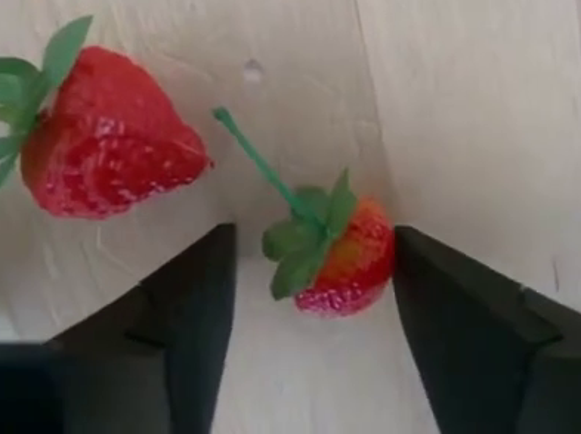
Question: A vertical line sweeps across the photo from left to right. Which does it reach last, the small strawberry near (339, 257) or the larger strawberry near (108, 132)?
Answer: the small strawberry

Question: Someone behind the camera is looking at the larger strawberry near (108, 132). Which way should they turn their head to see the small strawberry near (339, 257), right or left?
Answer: right

